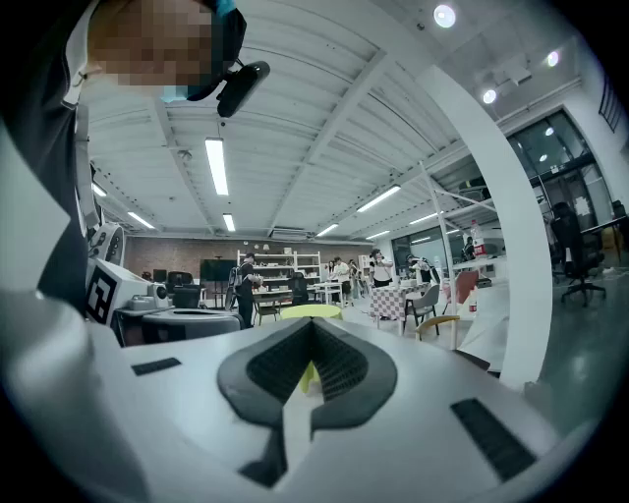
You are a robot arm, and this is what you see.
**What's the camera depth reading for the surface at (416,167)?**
Around 2.33m.

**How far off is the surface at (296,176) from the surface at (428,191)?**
Approximately 3.41m.

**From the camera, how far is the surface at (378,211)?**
About 4.47m from the camera.

